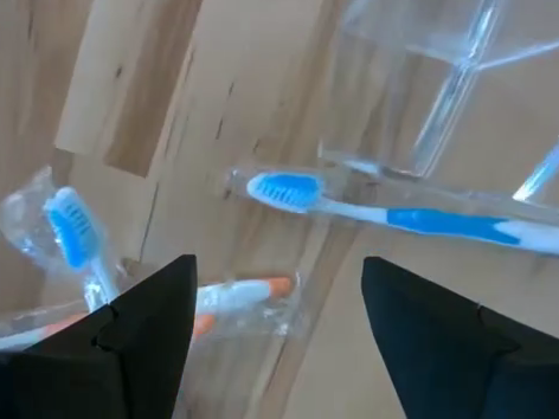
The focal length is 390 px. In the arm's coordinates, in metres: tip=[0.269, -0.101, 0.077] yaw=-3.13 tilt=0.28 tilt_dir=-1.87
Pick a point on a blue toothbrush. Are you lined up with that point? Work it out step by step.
Blue toothbrush: pixel (418, 218)
Spot straight below the gripper: (252, 237)
Gap right in the image: about 0.074 m
Gap up in the image: about 0.010 m
Image right, in the arm's axes = (cos(yaw), sin(yaw)) = (cos(-3.13), sin(-3.13)) = (-1.000, -0.012)
Image up, in the arm's axes = (-sin(yaw), cos(yaw)) = (0.012, -1.000)
Move = gap right * image right + gap up * image up = 0.074 * (-1.000, -0.012) + 0.010 * (0.012, -1.000) = (-0.074, -0.011) m
New position = tip + move = (0.269, -0.101) + (-0.074, -0.011) = (0.195, -0.112) m
Length of the move = sqrt((-0.074)^2 + (-0.011)^2) = 0.075 m
Lined up (within 0.02 m)? 0.075 >= 0.02, so no
